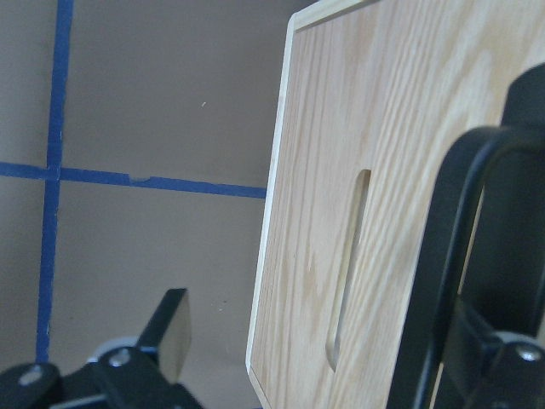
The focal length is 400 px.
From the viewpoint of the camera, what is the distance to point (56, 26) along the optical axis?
275 mm

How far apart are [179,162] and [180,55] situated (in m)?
0.082

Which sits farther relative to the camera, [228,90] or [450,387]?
[228,90]

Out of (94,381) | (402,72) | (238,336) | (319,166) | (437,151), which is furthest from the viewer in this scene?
(238,336)

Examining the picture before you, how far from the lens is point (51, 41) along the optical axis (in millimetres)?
276

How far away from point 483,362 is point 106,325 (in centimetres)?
31.2

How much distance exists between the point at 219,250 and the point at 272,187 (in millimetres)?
74

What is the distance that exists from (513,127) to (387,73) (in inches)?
3.82

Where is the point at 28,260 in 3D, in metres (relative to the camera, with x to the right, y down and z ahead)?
(-0.193, 0.044, 0.304)

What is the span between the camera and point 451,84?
0.532 feet

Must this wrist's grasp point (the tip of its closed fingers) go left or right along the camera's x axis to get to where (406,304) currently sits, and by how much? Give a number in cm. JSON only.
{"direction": "right", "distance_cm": 4.6}

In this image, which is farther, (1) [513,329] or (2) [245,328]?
(2) [245,328]

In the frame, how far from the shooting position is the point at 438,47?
0.558 ft

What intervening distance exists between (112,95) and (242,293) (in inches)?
7.96

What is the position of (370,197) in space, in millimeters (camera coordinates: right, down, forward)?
(47, -3, 209)

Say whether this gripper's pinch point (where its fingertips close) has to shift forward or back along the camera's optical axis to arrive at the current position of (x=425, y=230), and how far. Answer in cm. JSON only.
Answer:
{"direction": "back", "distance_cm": 3.5}

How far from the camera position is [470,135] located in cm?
11.9

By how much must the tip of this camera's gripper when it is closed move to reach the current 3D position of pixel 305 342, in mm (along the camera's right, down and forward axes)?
(6, 57, 115)

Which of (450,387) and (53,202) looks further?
(53,202)

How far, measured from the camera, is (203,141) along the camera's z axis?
0.327 meters

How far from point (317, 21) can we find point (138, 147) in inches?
6.47

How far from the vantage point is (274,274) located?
13.07 inches

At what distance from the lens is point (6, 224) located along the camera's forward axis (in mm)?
293

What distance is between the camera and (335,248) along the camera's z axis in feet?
0.797

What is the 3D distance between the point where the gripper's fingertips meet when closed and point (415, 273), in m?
0.046

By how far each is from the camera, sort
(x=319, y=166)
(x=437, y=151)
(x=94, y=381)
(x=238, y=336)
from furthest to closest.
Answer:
1. (x=238, y=336)
2. (x=319, y=166)
3. (x=437, y=151)
4. (x=94, y=381)

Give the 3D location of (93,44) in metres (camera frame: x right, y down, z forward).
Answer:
(-0.134, -0.114, 0.285)
